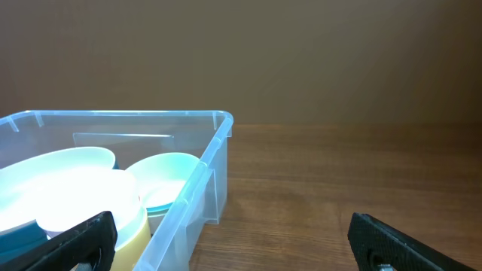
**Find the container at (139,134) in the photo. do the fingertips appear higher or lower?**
Lower.

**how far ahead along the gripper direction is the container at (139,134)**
Approximately 0.282 m.

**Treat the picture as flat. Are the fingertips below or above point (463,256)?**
Above.

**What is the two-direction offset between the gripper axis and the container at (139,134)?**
Left: 0.160 m, then down: 0.090 m.

